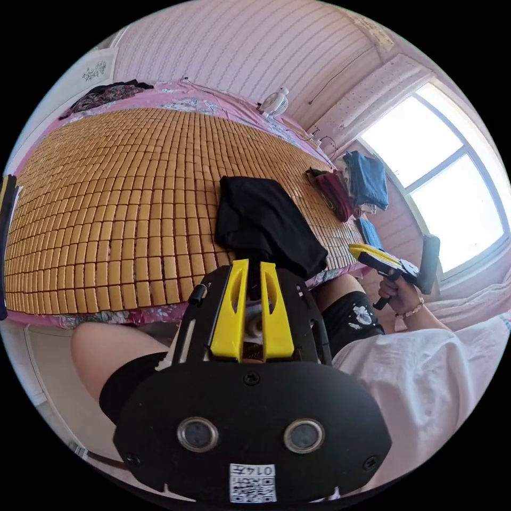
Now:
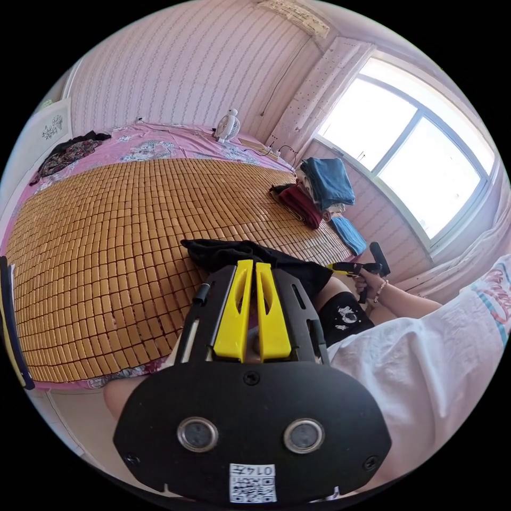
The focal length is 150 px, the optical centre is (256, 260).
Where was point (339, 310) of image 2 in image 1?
[355, 308]
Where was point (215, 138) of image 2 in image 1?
[259, 111]
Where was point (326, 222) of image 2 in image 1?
[354, 220]
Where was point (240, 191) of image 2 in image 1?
[277, 163]
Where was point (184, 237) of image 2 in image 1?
[213, 184]
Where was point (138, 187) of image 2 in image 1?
[174, 130]
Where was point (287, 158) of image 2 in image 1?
[326, 150]
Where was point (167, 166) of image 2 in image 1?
[207, 121]
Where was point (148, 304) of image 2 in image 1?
[155, 241]
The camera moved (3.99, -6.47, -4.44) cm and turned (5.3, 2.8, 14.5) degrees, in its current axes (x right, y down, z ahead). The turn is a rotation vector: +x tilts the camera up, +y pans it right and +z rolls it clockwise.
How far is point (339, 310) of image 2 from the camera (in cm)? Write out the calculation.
In image 1: (355, 308)
Lens distortion: too large to triangulate
Depth ≈ 45.8 cm
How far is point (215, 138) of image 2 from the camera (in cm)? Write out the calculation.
In image 1: (259, 111)
Lens distortion: too large to triangulate
Depth ≈ 113.5 cm
